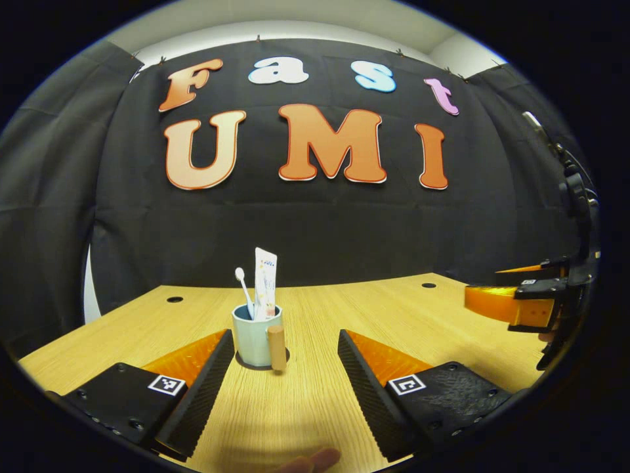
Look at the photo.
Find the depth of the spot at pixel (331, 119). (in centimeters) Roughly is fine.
65 centimeters
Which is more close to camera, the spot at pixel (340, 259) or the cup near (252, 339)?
the cup near (252, 339)
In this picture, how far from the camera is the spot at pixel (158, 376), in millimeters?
56 millimeters
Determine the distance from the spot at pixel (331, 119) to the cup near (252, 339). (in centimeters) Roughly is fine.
78 centimeters
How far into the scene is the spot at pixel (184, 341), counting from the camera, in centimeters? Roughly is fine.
31 centimeters
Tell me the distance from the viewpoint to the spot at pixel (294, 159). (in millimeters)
656 millimeters
